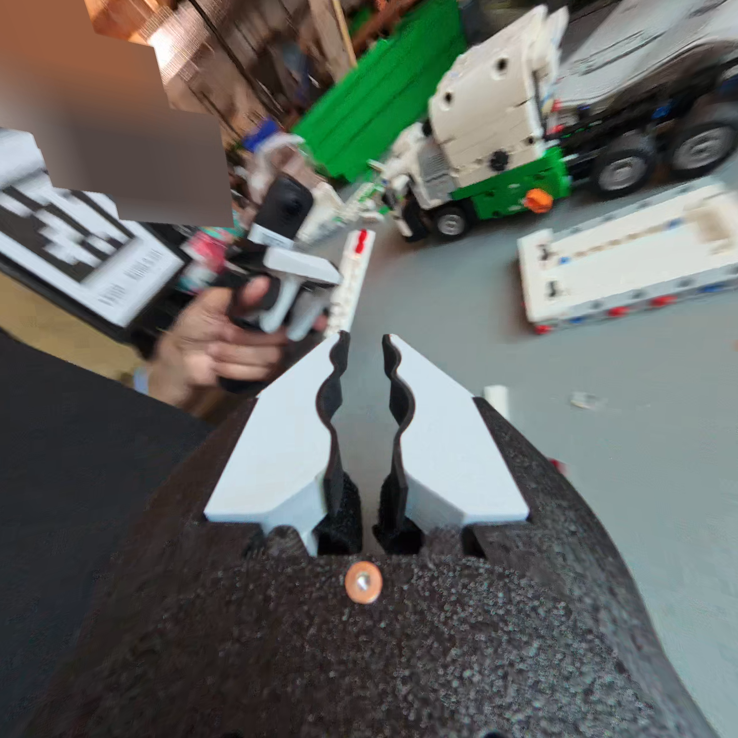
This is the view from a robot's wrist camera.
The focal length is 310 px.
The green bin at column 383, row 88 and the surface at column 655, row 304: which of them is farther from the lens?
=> green bin at column 383, row 88
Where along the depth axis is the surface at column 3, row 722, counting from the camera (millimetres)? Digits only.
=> 119
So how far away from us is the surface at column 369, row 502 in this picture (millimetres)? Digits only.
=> 176
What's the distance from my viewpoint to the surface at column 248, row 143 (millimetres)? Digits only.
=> 2456
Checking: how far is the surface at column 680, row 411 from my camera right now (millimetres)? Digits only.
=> 121
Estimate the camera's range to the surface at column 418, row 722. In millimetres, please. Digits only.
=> 37
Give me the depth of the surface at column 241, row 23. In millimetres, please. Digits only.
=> 3871
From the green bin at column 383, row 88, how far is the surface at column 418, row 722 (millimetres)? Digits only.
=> 648
